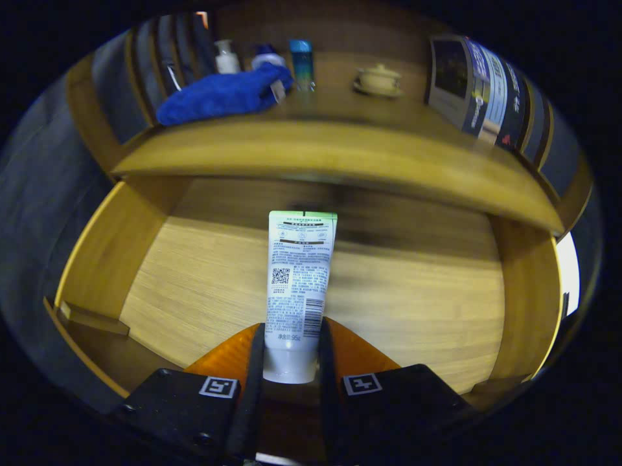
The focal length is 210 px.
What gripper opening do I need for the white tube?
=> 3.6 cm
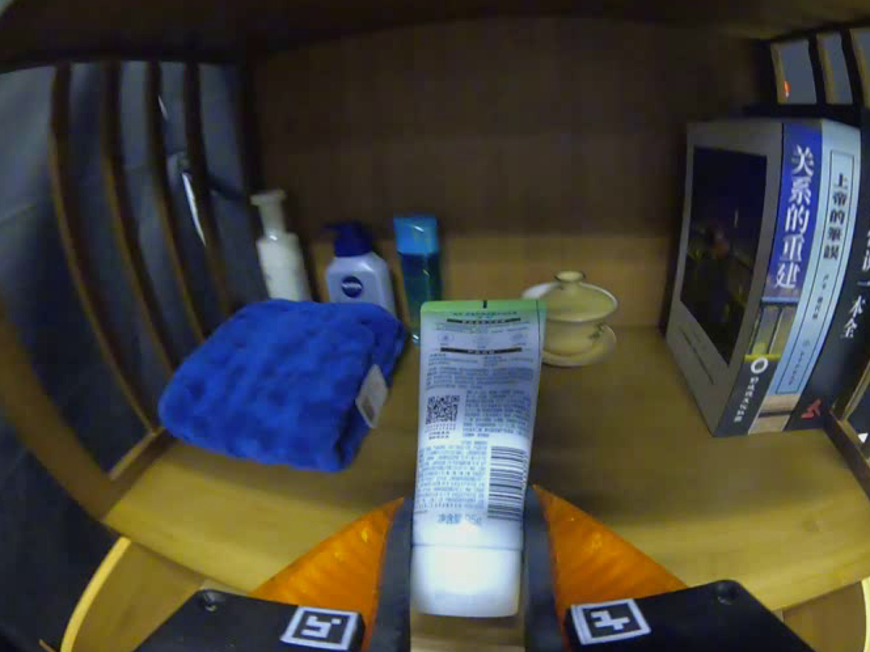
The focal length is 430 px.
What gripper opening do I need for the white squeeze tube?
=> 3.5 cm
